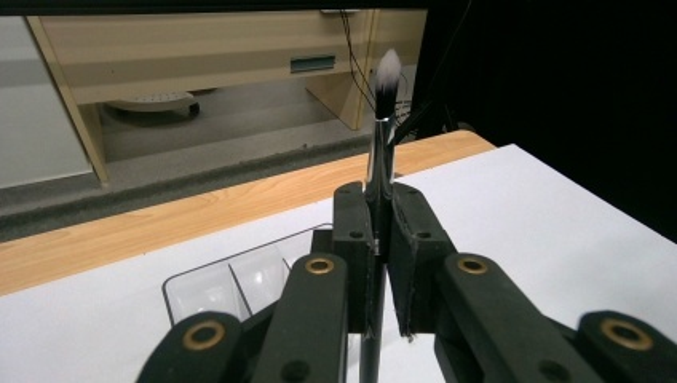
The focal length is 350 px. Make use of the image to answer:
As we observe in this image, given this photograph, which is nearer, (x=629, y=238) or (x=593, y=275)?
(x=593, y=275)

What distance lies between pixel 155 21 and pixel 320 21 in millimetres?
601

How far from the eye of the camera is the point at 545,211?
18.75 inches

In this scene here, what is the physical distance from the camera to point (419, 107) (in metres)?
1.551

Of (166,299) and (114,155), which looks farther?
(114,155)

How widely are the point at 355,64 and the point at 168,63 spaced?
0.784 meters

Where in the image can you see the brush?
[380, 150]

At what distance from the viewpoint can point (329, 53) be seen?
1.505 m

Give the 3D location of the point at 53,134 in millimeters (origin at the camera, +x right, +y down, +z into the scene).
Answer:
(-953, -189, 1145)

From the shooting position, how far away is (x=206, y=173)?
1.452m

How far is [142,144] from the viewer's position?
1567mm

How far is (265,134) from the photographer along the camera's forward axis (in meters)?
1.722

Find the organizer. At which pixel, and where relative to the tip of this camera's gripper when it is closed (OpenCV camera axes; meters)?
(222, 281), offset (-0.090, 0.055, 0.125)

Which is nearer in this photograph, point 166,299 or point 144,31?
point 166,299

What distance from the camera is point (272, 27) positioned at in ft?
4.310

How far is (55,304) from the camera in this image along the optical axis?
307 mm

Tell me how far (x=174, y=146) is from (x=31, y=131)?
0.527 metres

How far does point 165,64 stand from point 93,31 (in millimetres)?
218

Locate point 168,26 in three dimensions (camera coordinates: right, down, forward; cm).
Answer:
(-57.0, -55.2, 114.9)
